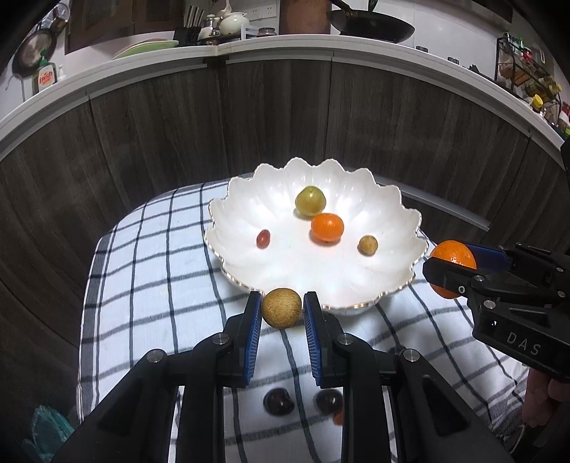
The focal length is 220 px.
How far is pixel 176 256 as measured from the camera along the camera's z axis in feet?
0.971

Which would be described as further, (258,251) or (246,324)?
(258,251)

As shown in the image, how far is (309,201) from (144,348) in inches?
11.75

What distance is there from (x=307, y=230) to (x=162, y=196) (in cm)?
31.7

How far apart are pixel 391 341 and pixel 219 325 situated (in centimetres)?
19.6

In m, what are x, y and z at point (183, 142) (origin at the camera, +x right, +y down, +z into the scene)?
(-0.303, -0.304, 0.573)

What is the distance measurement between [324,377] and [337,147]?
62.2 cm

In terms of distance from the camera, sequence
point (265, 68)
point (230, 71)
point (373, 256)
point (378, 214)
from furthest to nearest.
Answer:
point (230, 71)
point (265, 68)
point (378, 214)
point (373, 256)

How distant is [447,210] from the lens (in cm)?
51.6

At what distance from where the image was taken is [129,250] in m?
0.298

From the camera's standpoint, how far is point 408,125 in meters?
0.436

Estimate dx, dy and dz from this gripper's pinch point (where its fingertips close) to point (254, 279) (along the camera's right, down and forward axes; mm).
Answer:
(-32, 9, 119)

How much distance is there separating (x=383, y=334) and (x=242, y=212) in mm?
253

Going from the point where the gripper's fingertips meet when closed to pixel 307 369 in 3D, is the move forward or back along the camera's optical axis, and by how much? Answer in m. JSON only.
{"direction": "forward", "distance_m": 0.062}

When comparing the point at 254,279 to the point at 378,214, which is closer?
the point at 254,279

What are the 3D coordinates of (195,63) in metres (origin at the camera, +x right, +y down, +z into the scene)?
(-0.262, -0.535, 0.456)

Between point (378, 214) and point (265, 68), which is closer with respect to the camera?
point (378, 214)

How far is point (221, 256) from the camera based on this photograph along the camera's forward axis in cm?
22.7

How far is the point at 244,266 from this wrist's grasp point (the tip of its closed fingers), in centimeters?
13.9

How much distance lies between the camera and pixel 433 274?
122 millimetres

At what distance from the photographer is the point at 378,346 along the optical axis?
0.671ft

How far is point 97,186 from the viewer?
1.201ft

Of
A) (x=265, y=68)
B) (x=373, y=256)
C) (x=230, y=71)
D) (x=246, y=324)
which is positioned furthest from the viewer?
(x=230, y=71)

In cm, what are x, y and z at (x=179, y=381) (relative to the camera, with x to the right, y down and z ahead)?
(-3.8, 5.1, 6.2)

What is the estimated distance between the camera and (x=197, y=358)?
0.065m

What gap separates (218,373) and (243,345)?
1.6cm

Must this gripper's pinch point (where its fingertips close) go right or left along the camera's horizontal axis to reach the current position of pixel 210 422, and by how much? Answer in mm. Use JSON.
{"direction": "left", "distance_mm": 18}
